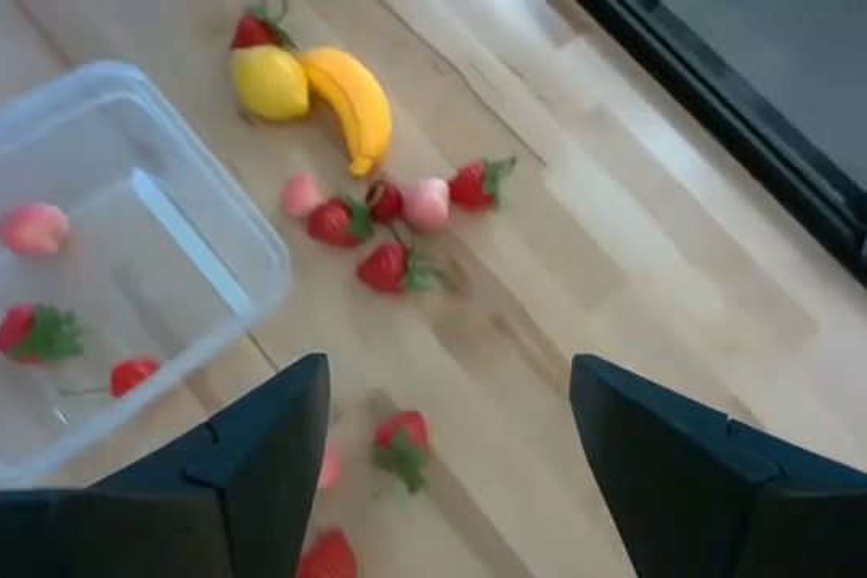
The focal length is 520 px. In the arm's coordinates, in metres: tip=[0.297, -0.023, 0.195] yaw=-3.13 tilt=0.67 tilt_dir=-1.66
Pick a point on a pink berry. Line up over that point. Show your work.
Pink berry: pixel (34, 227)
Going straight down, the gripper lands at: (408, 425)
Offset right in the image ≈ -0.209 m
Offset up in the image ≈ 0.104 m
Image right, in the arm's axes = (cos(yaw), sin(yaw)) = (cos(-3.13), sin(-3.13)) = (-1.000, -0.012)
Image up, in the arm's axes = (-sin(yaw), cos(yaw)) = (0.012, -1.000)
Move = offset right × image right + offset up × image up = -0.209 × (-1.000, -0.012) + 0.104 × (0.012, -1.000) = (0.210, -0.101) m
Goal = tip + move = (0.297, -0.023) + (0.210, -0.101) = (0.507, -0.124) m
Length of the move = √(0.210² + (-0.101)²) = 0.233 m
Lined up before the move (within 0.02 m)? 0.233 ≥ 0.02, so no
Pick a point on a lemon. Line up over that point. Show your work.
Lemon: pixel (268, 79)
Going straight down, the gripper lands at: (408, 425)
Offset right in the image ≈ -0.090 m
Offset up in the image ≈ 0.210 m
Image right, in the arm's axes = (cos(yaw), sin(yaw)) = (cos(-3.13), sin(-3.13)) = (-1.000, -0.012)
Image up, in the arm's axes = (-sin(yaw), cos(yaw)) = (0.012, -1.000)
Move = offset right × image right + offset up × image up = -0.090 × (-1.000, -0.012) + 0.210 × (0.012, -1.000) = (0.093, -0.209) m
Goal = tip + move = (0.297, -0.023) + (0.093, -0.209) = (0.390, -0.232) m
Length of the move = √(0.093² + (-0.209)²) = 0.229 m
Lined up before the move (within 0.02 m)? 0.229 ≥ 0.02, so no
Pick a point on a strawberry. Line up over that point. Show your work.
Strawberry: pixel (479, 177)
Going straight down, the gripper lands at: (408, 425)
Offset right in the image ≈ 0.045 m
Offset up in the image ≈ 0.152 m
Image right, in the arm's axes = (cos(yaw), sin(yaw)) = (cos(-3.13), sin(-3.13)) = (-1.000, -0.012)
Image up, in the arm's axes = (-sin(yaw), cos(yaw)) = (0.012, -1.000)
Move = offset right × image right + offset up × image up = 0.045 × (-1.000, -0.012) + 0.152 × (0.012, -1.000) = (-0.043, -0.153) m
Goal = tip + move = (0.297, -0.023) + (-0.043, -0.153) = (0.254, -0.176) m
Length of the move = √((-0.043)² + (-0.153)²) = 0.159 m
Lined up before the move (within 0.02 m)? 0.159 ≥ 0.02, so no
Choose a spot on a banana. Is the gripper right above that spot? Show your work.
Banana: pixel (344, 82)
Going straight down, the gripper lands at: (408, 425)
Offset right in the image ≈ -0.043 m
Offset up in the image ≈ 0.216 m
Image right, in the arm's axes = (cos(yaw), sin(yaw)) = (cos(-3.13), sin(-3.13)) = (-1.000, -0.012)
Image up, in the arm's axes = (-sin(yaw), cos(yaw)) = (0.012, -1.000)
Move = offset right × image right + offset up × image up = -0.043 × (-1.000, -0.012) + 0.216 × (0.012, -1.000) = (0.046, -0.215) m
Goal = tip + move = (0.297, -0.023) + (0.046, -0.215) = (0.343, -0.238) m
Length of the move = √(0.046² + (-0.215)²) = 0.220 m
Lined up (within 0.02 m)? 0.220 ≥ 0.02, so no
